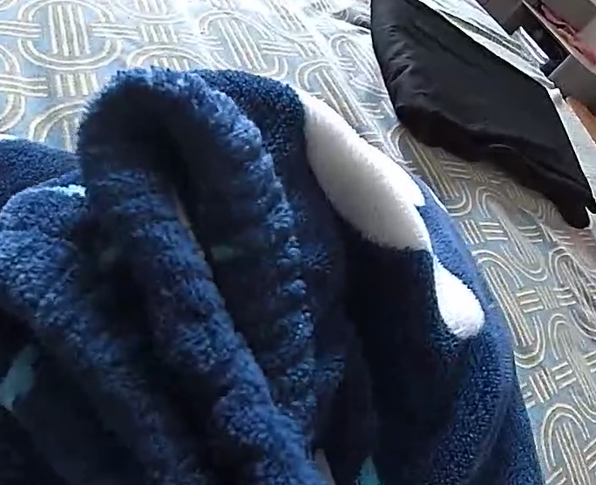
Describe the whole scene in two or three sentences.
A bunched-up, fuzzy dark blue item with white patches fills much of the foreground. It lies on a patterned cloth with looping pale lines, and a flat black cloth item lies behind it. Some partly visible clutter appears in the top right corner.
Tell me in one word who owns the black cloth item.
Unknown
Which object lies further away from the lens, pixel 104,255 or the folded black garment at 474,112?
the folded black garment at 474,112
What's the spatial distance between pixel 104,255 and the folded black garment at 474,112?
42.7 centimetres
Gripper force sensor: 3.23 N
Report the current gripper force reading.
3.23 N
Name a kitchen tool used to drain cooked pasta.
A colander
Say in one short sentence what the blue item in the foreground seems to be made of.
It seems to be made of a soft, fluffy fleece-like fabric.
